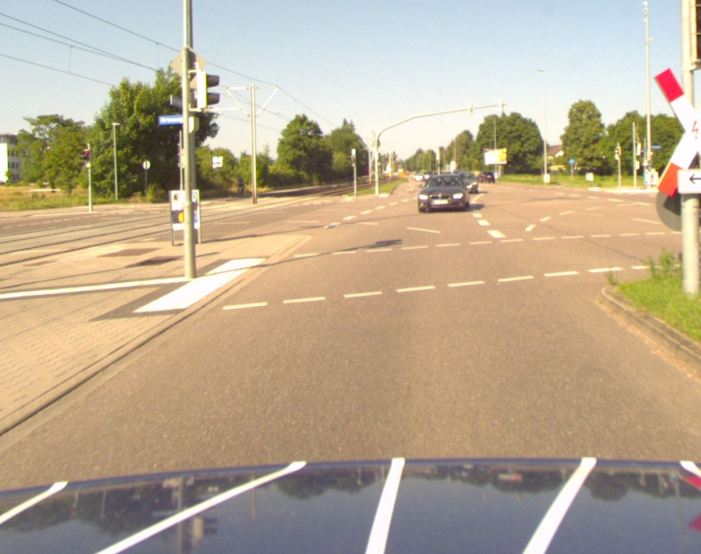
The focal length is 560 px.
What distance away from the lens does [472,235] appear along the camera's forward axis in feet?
45.5

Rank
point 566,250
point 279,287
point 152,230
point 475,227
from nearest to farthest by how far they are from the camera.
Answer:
point 279,287 → point 566,250 → point 475,227 → point 152,230

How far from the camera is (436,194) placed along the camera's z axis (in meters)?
21.3

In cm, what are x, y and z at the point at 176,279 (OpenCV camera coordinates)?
(-281, -2, 970)

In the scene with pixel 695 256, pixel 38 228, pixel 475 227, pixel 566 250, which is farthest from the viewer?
pixel 38 228

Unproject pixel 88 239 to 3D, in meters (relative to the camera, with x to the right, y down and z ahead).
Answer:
(-7.77, -1.24, 17.79)

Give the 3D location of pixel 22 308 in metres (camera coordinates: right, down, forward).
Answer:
(-4.37, 0.36, 8.21)

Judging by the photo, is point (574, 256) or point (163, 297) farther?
point (574, 256)

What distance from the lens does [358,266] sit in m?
9.94

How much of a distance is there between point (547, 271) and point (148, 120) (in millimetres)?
36997

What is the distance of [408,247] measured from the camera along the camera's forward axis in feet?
39.7

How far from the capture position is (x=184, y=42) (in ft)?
41.3

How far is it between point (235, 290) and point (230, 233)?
8.90m

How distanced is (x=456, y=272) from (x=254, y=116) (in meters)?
27.7

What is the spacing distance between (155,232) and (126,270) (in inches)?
345

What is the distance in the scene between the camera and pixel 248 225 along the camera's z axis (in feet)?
66.2

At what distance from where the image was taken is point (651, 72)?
35.3 metres

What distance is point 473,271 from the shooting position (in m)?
9.02

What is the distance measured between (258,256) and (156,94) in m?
34.4

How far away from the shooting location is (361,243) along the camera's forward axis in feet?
42.8

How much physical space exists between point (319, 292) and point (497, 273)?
9.21ft

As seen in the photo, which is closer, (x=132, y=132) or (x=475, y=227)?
(x=475, y=227)
